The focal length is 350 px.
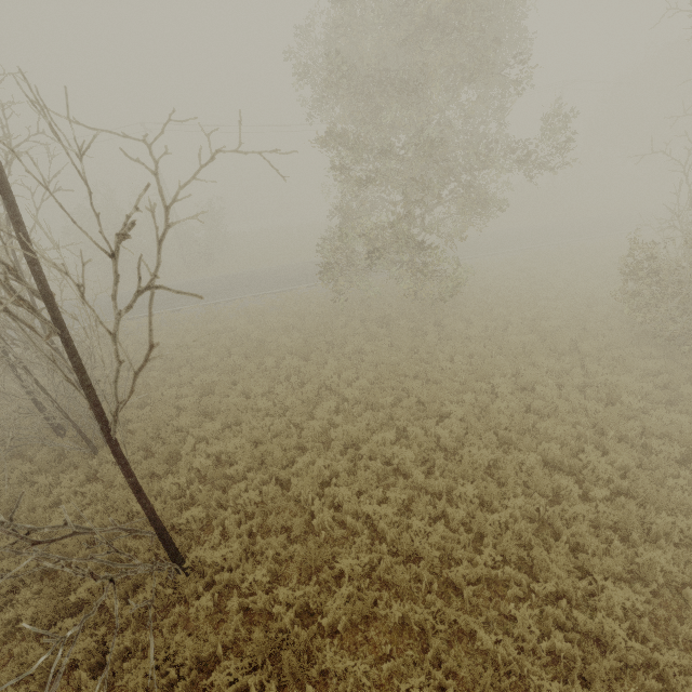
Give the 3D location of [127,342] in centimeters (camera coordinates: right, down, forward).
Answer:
(-1126, -19, 1780)

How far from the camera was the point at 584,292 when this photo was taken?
17250mm

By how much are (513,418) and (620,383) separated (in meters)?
3.97

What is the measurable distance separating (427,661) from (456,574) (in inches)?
57.0

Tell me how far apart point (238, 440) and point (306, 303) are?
11519mm

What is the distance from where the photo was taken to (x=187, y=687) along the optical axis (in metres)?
5.49

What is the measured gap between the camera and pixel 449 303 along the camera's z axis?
17.7m

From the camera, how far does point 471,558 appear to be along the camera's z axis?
6898mm

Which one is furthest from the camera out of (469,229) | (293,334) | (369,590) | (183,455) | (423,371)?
(469,229)

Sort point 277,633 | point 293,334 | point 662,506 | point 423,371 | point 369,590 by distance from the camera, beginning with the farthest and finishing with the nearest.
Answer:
1. point 293,334
2. point 423,371
3. point 662,506
4. point 369,590
5. point 277,633

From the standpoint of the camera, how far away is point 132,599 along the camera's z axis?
6.54m

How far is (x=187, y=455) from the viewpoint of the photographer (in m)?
10.4

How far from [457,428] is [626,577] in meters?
4.35

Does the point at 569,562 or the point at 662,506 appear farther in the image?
the point at 662,506

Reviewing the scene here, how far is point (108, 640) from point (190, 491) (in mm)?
3030

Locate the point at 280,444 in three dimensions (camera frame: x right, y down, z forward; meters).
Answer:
(-1.91, 2.88, 10.09)

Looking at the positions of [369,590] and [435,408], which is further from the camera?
[435,408]

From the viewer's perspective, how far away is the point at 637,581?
20.5 ft

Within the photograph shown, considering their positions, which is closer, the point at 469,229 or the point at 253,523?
the point at 253,523

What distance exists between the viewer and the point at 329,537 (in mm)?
7617

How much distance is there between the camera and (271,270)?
28.0m

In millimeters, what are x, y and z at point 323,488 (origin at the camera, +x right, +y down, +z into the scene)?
(-566, 3628, 8828)
